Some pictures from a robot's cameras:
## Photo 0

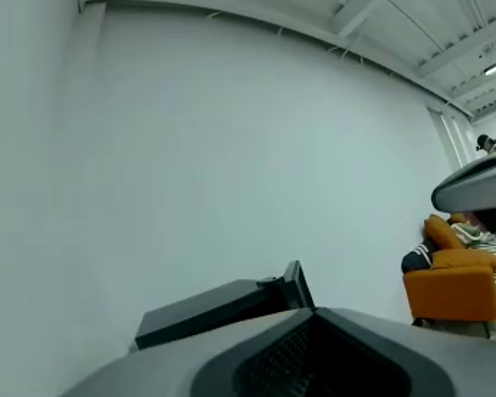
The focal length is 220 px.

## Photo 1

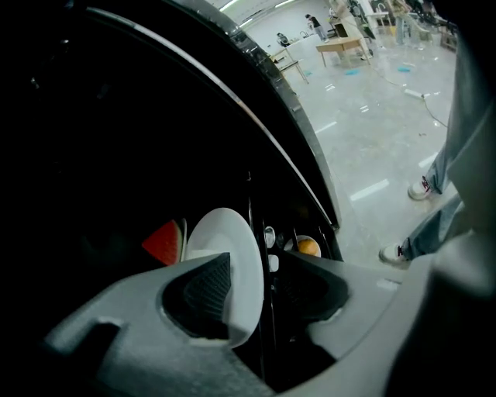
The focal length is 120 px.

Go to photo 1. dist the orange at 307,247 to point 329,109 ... 138.6 cm.
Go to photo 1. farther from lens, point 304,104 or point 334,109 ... Point 304,104.
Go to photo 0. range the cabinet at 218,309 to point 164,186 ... 65.9 cm.
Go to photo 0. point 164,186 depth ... 100.8 cm.
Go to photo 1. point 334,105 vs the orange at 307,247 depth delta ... 52.6 cm.
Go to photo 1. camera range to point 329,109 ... 91.3 cm.
